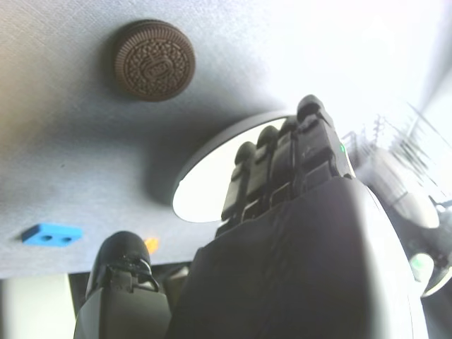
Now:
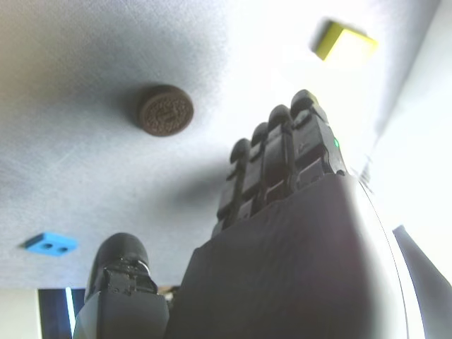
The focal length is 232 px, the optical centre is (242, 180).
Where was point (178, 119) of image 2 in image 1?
[174, 74]
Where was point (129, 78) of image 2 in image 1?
[90, 10]
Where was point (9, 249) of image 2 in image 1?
[5, 243]
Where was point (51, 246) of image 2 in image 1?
[51, 237]
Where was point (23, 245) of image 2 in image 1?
[20, 238]
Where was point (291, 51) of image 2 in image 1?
out of view
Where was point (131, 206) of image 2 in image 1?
[135, 190]
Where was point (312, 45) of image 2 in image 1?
out of view
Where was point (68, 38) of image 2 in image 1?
out of view
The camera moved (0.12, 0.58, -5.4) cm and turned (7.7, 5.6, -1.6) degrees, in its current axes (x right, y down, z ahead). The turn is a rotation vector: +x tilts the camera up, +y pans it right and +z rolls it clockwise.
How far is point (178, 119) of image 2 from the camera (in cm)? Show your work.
Same point in image 1: (174, 74)
Lens distortion: small
Without the rotation = (174, 74) rotated by (-7.7, -5.6, 1.6) degrees = (155, 105)
Shift in x = 155 − 178 = -23 px
Pixels from centre = 155 − 242 = -87 px
Depth = (focal length × move right − pixels from centre × move ahead) ÷ shift = (232 × 0.12 − (-87) × (-5.4)) ÷ (-23) = (27.84 − 469.8) ÷ (-23) = -441.96 ÷ (-23) = 19.2 cm
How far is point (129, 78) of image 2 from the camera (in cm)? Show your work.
Same point in image 1: (90, 10)
Lens distortion: small
Without the rotation = (90, 10) rotated by (-7.7, -5.6, 1.6) degrees = (75, 40)
Shift in x = 75 − 129 = -54 px
Pixels from centre = 75 − 242 = -167 px
Depth = (focal length × move right − pixels from centre × move ahead) ÷ shift = (232 × 0.12 − (-167) × (-5.4)) ÷ (-54) = (27.84 − 901.8) ÷ (-54) = -873.96 ÷ (-54) = 16.2 cm
